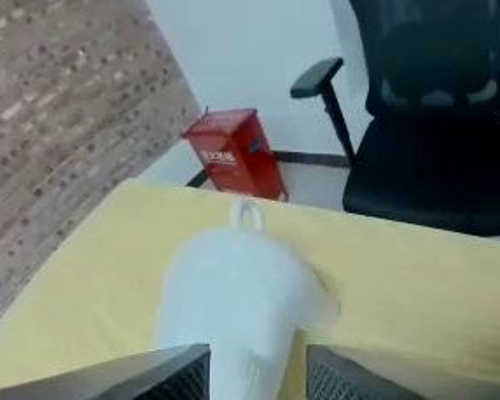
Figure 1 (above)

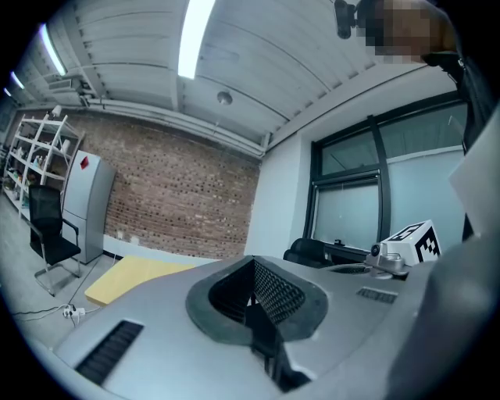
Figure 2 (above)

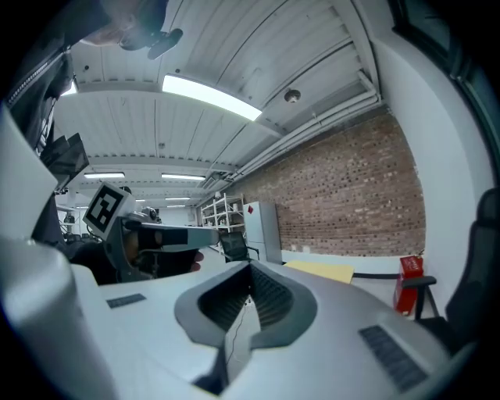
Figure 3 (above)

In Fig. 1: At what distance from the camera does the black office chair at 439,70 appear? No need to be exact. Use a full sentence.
The image puts the black office chair at 439,70 at a depth of 2 ft.
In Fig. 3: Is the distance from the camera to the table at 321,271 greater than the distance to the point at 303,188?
No.
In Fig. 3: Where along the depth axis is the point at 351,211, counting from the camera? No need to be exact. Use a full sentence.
The camera sees the point at 351,211 at a depth of 5 ft.
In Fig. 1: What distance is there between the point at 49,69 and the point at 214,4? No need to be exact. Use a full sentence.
Taking depth into account, the point at 49,69 and the point at 214,4 are 3 ft apart.
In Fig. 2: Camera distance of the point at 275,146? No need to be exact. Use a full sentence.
The camera is separated from the point at 275,146 by 7 ft.
